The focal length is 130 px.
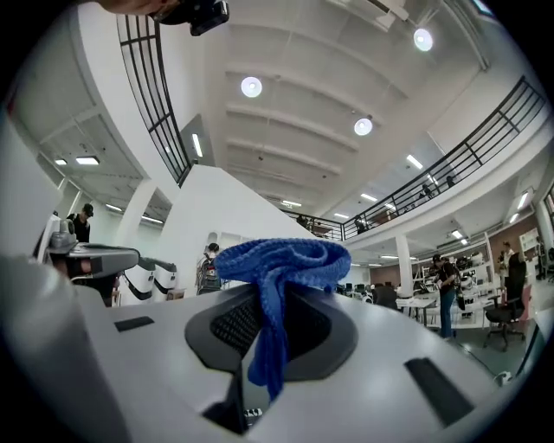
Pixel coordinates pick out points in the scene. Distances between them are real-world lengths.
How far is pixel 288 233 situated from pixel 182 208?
245.0cm

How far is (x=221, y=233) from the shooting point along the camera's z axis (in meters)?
2.449

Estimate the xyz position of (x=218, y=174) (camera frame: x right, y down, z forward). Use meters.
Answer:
(-1.533, -1.180, 3.145)

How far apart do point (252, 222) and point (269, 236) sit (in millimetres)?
477

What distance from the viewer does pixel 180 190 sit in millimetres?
2688

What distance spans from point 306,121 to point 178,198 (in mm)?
4514

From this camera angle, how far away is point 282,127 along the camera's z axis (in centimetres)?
411.3

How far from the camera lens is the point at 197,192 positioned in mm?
2771

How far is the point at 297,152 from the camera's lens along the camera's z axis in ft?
16.413

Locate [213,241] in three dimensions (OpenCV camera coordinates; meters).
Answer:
(-1.239, 0.432, 2.368)

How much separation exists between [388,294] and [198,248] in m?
2.857

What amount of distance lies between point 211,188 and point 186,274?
197.7 cm

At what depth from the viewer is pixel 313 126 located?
3833 mm

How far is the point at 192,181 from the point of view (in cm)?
287.5

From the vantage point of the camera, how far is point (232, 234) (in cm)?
250.6

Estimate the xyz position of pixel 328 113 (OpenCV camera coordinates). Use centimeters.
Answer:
(164.7, -342.1, 338.9)

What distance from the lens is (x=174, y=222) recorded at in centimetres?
233.5
